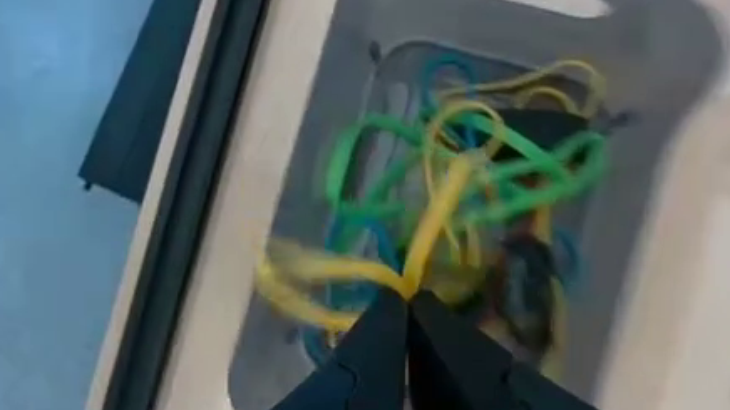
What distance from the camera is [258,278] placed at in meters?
0.28

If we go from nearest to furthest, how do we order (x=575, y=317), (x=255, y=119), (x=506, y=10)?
(x=506, y=10) < (x=575, y=317) < (x=255, y=119)

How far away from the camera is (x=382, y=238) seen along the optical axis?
276 millimetres

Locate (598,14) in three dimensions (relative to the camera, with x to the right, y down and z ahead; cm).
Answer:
(9.6, -7.8, 22.6)

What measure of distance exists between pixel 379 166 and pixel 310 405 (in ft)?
0.73

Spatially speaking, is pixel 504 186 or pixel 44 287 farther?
pixel 44 287

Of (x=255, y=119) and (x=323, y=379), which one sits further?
(x=255, y=119)

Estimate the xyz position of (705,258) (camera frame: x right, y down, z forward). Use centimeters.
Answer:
(16.6, 2.6, 26.4)

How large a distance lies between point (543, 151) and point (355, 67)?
103 mm

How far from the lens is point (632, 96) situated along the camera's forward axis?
0.898 ft

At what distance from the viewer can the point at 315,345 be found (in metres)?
0.28

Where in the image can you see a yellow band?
(434, 218)

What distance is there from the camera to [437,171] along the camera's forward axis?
270 mm

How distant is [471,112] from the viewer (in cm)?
26.7

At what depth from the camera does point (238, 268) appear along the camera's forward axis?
11.21 inches

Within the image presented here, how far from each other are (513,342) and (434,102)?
0.405 feet

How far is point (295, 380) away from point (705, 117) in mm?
245

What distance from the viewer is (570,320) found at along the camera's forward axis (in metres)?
0.27
